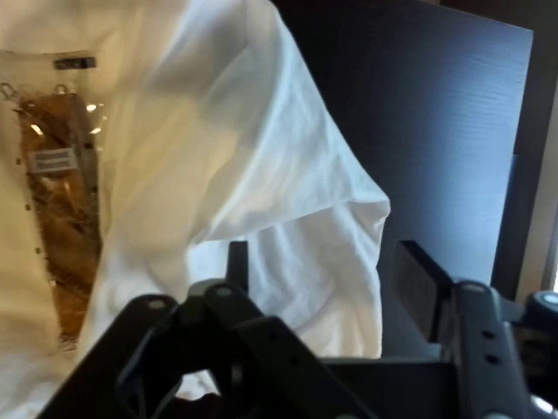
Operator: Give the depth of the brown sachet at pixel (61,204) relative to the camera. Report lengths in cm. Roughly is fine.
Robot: about 20 cm
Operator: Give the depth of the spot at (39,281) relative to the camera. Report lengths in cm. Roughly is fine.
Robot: about 22 cm
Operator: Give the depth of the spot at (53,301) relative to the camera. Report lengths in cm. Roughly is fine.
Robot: about 21 cm
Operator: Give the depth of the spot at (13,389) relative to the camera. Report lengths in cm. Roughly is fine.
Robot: about 21 cm
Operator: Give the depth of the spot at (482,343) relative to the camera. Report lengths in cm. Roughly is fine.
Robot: about 10 cm
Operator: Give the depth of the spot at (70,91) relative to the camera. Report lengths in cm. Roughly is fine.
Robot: about 20 cm
